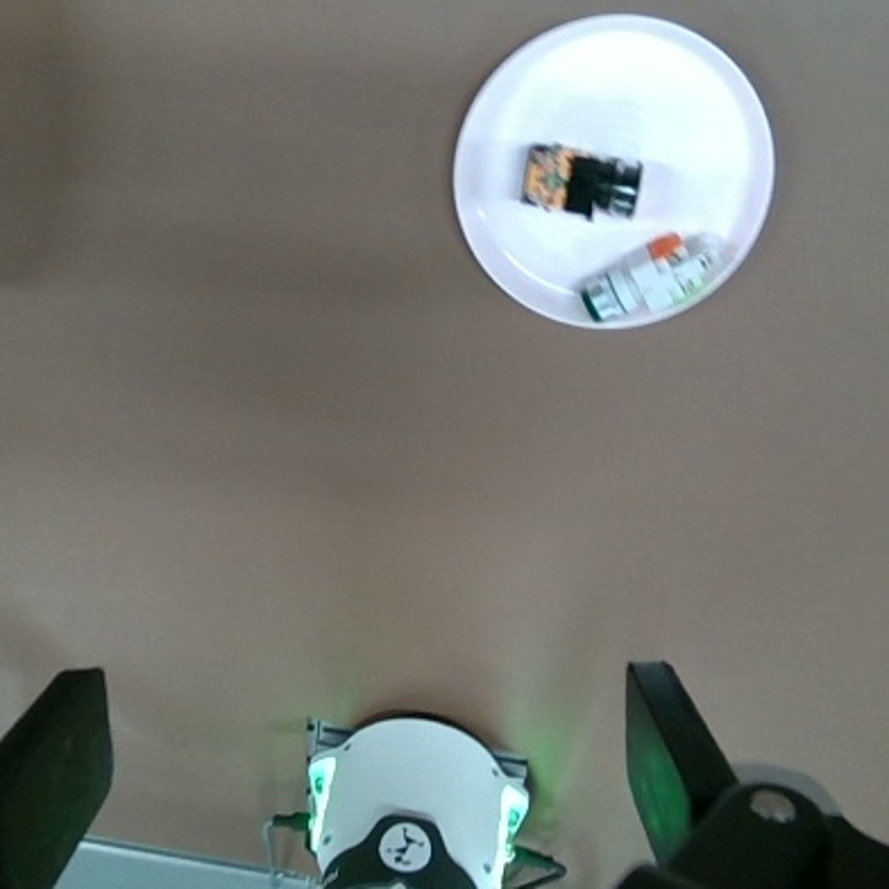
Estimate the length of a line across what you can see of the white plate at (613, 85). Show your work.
True size ≈ 18.6 cm
Opposite edges: (454, 172), (772, 172)
Size in pixels = 772 − 454 = 318 px
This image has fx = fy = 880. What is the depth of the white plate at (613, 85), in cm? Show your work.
Distance = focal length × true size ÷ size in pixels = 880 × 18.6 ÷ 318 = 51.5 cm
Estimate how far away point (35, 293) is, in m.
0.61
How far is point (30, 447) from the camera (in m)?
0.67
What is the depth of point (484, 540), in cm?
64.9
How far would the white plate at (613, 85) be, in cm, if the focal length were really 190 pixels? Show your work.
Distance = focal length × true size ÷ size in pixels = 190 × 18.6 ÷ 318 = 11.1 cm
